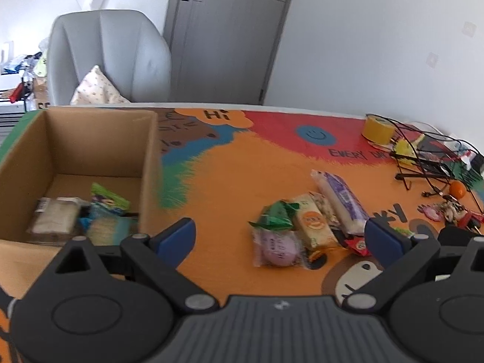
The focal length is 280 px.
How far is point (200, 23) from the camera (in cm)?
172.1
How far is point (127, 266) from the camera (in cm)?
8.1
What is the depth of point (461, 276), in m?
0.061
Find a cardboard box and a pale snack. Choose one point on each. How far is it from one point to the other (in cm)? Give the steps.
Cardboard box: pixel (58, 151), depth ~ 27.1 cm
Pale snack: pixel (349, 211), depth ~ 36.1 cm
Gap across the image ~ 38.7 cm
Depth gap = 36.1 - 27.1 = 9.0 cm
Distance = sqrt(gap across the image**2 + depth gap**2) = sqrt(38.7**2 + 9.0**2) = 39.7 cm
